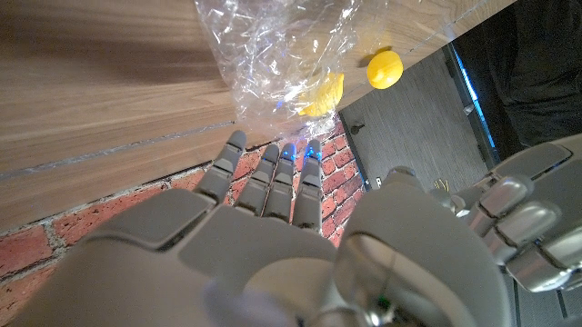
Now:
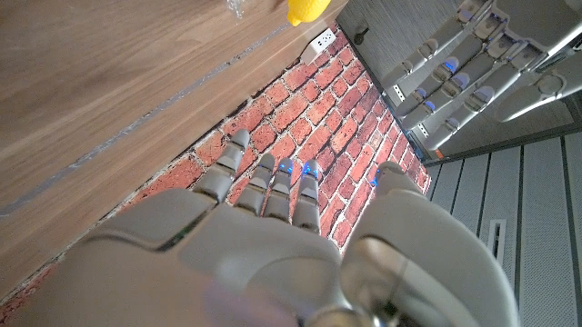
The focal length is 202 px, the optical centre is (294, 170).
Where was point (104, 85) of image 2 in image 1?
[104, 114]
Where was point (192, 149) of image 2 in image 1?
[168, 179]
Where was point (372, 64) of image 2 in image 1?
[361, 154]
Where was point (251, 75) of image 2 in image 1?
[251, 134]
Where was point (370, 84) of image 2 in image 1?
[356, 172]
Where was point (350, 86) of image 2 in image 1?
[338, 169]
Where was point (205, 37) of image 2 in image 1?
[219, 101]
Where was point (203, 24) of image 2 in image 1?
[220, 93]
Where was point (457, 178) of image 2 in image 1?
hidden
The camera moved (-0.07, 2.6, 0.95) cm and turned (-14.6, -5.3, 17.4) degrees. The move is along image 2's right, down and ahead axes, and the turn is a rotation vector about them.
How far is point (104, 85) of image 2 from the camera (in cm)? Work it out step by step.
In image 1: (104, 114)
Lens distortion: small, but non-square pixels can throw off triangulation
Depth by eye ≈ 17.2 cm
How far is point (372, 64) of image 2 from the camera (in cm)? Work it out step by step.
In image 1: (361, 154)
Lens distortion: small, but non-square pixels can throw off triangulation
Depth by eye ≈ 194.0 cm
